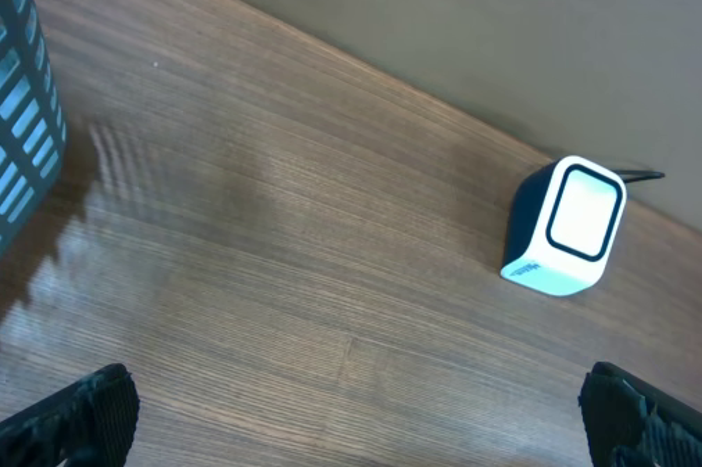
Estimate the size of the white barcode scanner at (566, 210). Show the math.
Actual span ≈ 14.1 cm
Endpoints: (541, 292), (583, 158)
Apparent span = √((583 - 541)² + (292 - 158)²) = 140 px
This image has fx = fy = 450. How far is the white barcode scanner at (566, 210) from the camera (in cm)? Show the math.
Depth = focal length · actual span / apparent span = 450 · 14.1 / 140 = 45.3 cm
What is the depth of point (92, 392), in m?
0.08
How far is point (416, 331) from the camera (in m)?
0.42
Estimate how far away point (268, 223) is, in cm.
40.5
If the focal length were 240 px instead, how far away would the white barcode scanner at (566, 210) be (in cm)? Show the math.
Depth = focal length · actual span / apparent span = 240 · 14.1 / 140 = 24.2 cm
